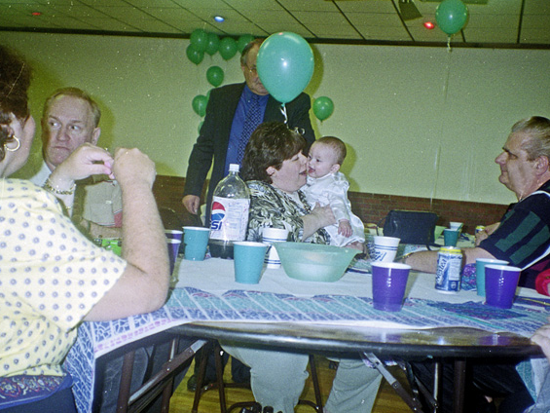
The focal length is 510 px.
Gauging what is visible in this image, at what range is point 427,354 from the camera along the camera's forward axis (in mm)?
863

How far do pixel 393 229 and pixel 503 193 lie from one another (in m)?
3.62

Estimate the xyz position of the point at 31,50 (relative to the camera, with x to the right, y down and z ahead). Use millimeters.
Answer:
(-3985, -2559, 8548)

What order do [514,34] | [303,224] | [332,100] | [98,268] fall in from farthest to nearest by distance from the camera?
[332,100] → [514,34] → [303,224] → [98,268]

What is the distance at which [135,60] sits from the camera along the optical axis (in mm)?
8090

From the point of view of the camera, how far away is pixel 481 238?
305cm

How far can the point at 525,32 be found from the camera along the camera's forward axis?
6173mm

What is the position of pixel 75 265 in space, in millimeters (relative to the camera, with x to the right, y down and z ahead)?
(-333, 99, 858)

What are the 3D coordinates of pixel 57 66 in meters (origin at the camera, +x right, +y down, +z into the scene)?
(-3.51, -2.26, 8.43)

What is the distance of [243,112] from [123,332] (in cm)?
272

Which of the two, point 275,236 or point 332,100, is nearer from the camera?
point 275,236

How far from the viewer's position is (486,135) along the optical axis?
22.4 ft

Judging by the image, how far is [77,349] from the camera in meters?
1.04

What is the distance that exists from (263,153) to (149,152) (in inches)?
239

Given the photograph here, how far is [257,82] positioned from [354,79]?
432 cm

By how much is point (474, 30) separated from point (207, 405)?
5634 millimetres

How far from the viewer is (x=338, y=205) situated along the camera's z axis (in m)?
3.28

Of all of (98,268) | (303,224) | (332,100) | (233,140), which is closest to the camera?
(98,268)

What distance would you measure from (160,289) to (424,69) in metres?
6.81

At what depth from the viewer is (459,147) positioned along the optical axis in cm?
692

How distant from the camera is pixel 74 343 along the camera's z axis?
3.46 feet

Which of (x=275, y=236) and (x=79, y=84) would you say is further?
(x=79, y=84)

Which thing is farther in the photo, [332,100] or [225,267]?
[332,100]
